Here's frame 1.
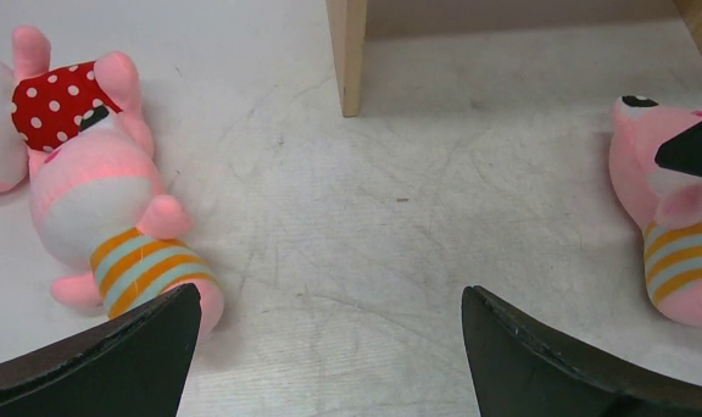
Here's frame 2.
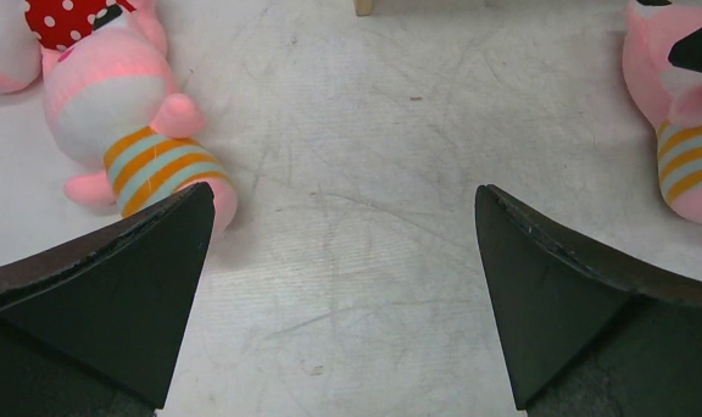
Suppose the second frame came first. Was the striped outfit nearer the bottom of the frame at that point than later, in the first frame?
no
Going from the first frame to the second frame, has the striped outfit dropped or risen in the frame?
risen
